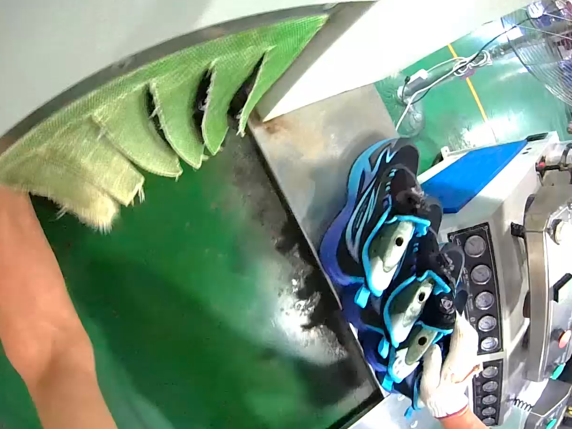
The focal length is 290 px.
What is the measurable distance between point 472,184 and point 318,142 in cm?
59.4

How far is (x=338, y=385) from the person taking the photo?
1.462 ft

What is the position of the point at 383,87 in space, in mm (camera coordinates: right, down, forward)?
(492, -646, 1307)

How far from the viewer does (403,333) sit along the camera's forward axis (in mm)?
330

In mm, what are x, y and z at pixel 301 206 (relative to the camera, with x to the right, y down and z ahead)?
(22, -12, 402)

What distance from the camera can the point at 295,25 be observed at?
0.535ft

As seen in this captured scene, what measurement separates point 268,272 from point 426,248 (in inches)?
8.85

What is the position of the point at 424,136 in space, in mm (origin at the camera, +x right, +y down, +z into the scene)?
(743, -424, 1401)

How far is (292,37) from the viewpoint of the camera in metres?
0.181

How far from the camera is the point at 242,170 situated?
0.391m

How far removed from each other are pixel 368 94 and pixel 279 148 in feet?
0.647

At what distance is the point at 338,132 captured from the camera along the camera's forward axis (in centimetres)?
42.4

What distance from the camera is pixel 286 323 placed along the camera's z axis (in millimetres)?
416

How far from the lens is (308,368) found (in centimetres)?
42.5

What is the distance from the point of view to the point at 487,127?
1695 millimetres

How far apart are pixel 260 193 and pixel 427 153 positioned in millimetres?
1329
